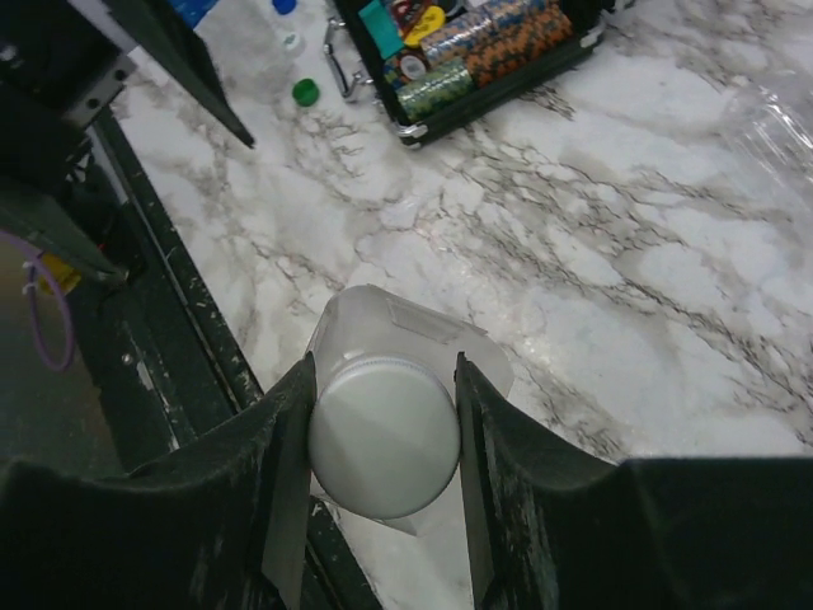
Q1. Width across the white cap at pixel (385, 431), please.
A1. roughly 3.7 centimeters

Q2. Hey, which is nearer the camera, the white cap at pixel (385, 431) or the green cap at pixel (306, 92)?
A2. The white cap is closer.

